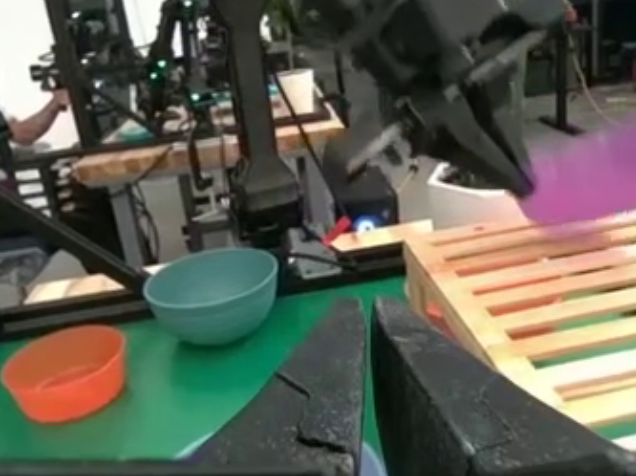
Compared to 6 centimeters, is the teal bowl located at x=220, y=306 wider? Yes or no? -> yes
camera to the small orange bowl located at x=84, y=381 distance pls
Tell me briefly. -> Depth: 55.4 centimeters.
